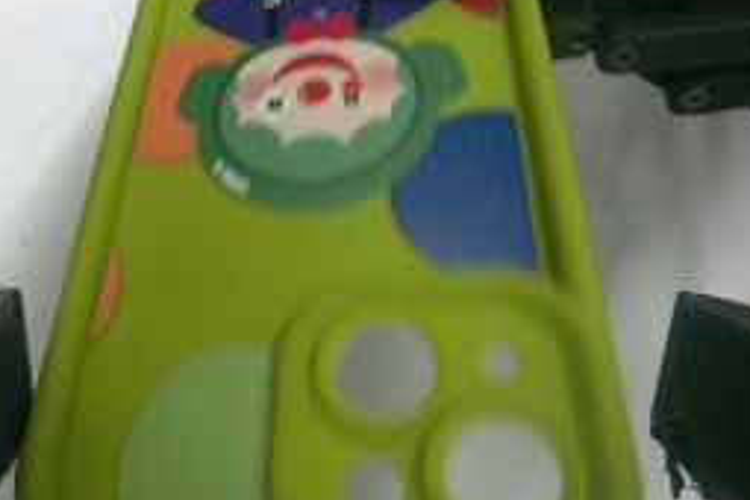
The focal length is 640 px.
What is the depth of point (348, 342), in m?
0.10
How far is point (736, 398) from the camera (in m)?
0.07
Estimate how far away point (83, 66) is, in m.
0.22
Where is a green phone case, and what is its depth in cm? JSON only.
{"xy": [330, 345], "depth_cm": 9.6}
